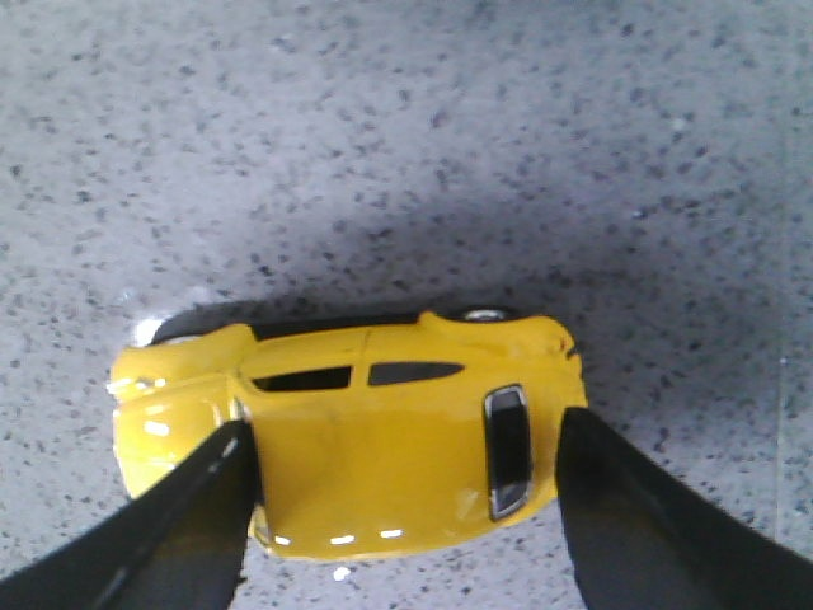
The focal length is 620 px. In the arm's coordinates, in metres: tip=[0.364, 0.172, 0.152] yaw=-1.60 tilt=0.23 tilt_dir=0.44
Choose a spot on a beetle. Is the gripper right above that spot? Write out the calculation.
Beetle: at (382, 472)
Spot straight below the gripper: (418, 462)
Offset right in the image ≈ -0.005 m
Offset up in the image ≈ 0.001 m
Image right, in the arm's axes = (cos(yaw), sin(yaw)) = (cos(-1.60), sin(-1.60)) = (-0.029, -1.000)
Image up, in the arm's axes = (-sin(yaw), cos(yaw)) = (1.000, -0.029)
Move = offset right × image right + offset up × image up = -0.005 × (-0.029, -1.000) + 0.001 × (1.000, -0.029) = (0.001, 0.005) m
Goal = tip + move = (0.364, 0.172) + (0.001, 0.005) = (0.365, 0.177) m
Distance to move = √(0.001² + 0.005²) = 0.005 m
Lined up (within 0.02 m)? 0.005 < 0.02, so yes
